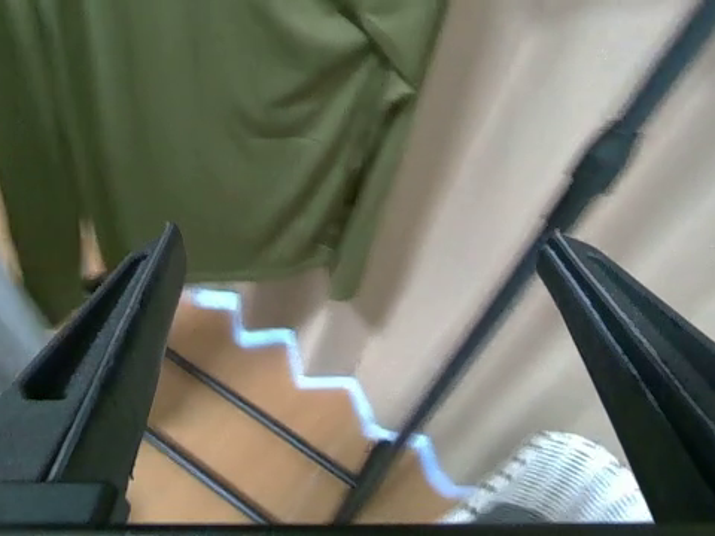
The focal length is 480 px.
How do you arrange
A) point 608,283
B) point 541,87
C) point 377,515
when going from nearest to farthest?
point 608,283 → point 541,87 → point 377,515

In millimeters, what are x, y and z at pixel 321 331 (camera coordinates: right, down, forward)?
(-77, 134, 1015)

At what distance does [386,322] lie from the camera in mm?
959

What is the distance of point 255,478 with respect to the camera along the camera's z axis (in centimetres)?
84.2

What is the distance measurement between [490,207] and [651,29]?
29.0cm

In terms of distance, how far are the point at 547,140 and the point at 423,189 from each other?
0.630ft

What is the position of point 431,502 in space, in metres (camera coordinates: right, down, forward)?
(0.138, 0.441, 0.903)

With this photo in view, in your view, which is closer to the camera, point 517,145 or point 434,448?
point 517,145

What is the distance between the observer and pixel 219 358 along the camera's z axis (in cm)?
98.2

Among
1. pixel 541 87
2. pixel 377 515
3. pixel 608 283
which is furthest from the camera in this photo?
pixel 377 515

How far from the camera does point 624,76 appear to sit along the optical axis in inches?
22.80

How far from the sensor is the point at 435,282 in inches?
33.88

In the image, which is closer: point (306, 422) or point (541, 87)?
point (541, 87)

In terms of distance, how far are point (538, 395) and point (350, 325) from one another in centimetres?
41.6

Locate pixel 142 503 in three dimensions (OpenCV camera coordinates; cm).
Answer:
(-35.3, 38.9, 76.3)

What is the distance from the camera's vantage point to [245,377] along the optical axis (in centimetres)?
96.8

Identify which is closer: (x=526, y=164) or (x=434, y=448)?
(x=526, y=164)

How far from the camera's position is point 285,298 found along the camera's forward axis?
40.78 inches

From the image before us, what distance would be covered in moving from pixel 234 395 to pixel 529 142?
691 millimetres

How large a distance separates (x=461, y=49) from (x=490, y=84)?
5.9 cm

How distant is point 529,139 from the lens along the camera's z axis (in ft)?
2.174

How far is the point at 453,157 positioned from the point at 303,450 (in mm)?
589

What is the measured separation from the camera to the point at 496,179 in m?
0.712
